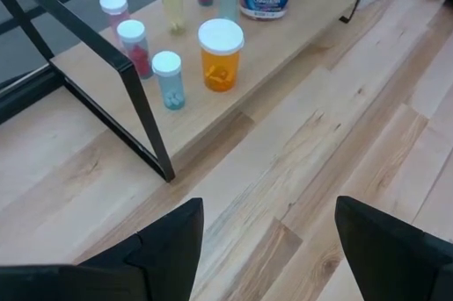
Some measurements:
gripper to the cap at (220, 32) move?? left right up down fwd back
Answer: left 3.4 cm; up 8.0 cm; forward 21.6 cm
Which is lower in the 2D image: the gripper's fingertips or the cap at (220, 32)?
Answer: the gripper's fingertips
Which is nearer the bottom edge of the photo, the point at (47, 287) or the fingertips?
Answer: the point at (47, 287)
